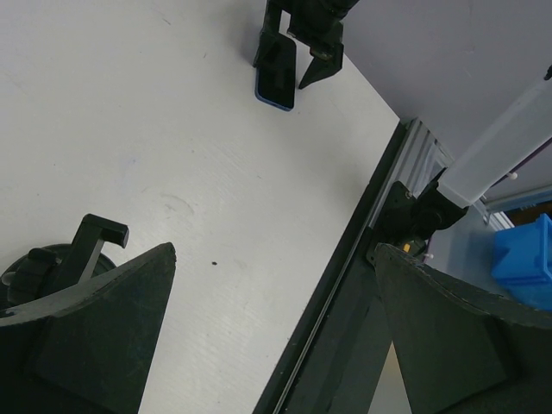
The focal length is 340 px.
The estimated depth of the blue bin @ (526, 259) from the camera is 0.715 m.
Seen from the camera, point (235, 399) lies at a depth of 0.392 m.
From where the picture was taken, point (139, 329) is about 0.112 m away.
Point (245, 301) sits 0.432 m from the camera.
